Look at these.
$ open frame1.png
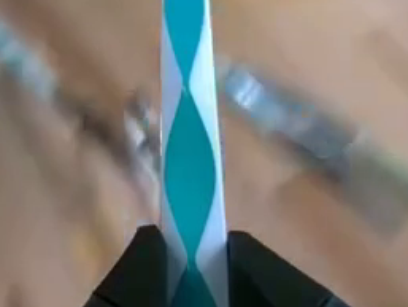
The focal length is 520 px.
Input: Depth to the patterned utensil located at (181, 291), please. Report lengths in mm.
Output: 95 millimetres
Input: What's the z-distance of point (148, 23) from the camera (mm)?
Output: 464 millimetres
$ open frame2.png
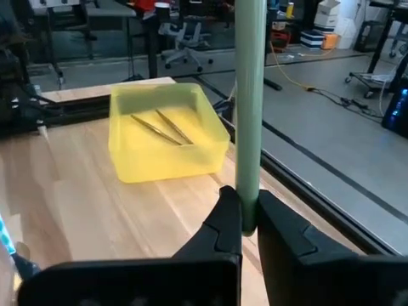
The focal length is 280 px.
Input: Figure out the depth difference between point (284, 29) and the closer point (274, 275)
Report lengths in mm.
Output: 4211 millimetres
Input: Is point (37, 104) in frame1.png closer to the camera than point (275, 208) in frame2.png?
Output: no
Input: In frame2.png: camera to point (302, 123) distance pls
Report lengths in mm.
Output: 2538 millimetres
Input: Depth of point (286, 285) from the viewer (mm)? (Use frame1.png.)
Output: 80 millimetres
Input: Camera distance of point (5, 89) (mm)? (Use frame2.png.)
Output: 503 millimetres
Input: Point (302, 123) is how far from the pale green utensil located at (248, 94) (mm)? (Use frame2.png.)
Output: 2627 millimetres
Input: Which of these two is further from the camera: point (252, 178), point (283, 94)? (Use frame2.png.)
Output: point (283, 94)
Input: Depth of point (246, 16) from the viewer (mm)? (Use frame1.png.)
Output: 451 millimetres
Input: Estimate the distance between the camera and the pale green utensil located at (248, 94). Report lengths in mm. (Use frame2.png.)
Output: 90 millimetres
